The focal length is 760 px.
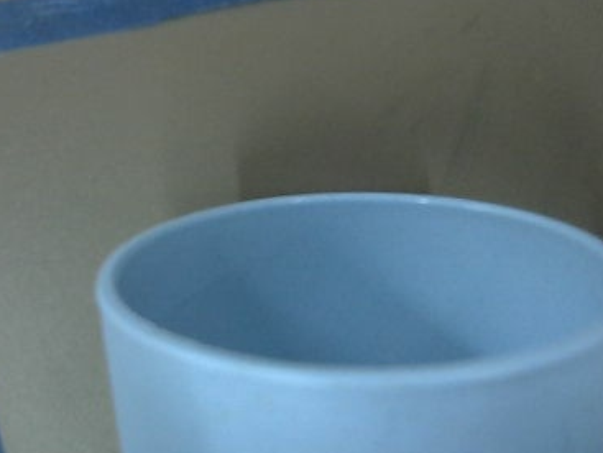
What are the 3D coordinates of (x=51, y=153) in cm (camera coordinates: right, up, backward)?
(-5.0, 1.5, -15.6)

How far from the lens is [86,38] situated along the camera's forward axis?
151 millimetres

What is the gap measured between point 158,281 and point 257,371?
49 millimetres

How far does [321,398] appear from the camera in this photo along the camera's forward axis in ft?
0.33

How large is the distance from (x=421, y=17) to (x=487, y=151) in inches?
1.19

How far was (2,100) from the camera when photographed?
0.504 ft

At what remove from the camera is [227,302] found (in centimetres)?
15.0

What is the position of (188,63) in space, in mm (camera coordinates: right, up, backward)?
(-22, 33, -152)

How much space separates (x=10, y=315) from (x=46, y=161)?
3.4 centimetres

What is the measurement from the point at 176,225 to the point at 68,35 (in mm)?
43

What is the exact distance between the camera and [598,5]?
148 millimetres

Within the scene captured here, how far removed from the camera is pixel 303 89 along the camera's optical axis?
0.15 metres

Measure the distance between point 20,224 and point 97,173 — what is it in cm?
1.9

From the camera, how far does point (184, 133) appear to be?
154 mm

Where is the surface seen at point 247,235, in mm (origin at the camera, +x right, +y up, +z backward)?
(-11, -2, -150)

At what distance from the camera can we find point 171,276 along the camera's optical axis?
0.15 meters

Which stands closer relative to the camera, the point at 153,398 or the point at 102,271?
the point at 153,398

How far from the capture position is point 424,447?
10.3cm

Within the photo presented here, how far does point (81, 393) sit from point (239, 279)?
1.79 inches

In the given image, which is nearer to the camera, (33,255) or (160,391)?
(160,391)

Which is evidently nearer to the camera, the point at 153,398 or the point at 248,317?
the point at 153,398
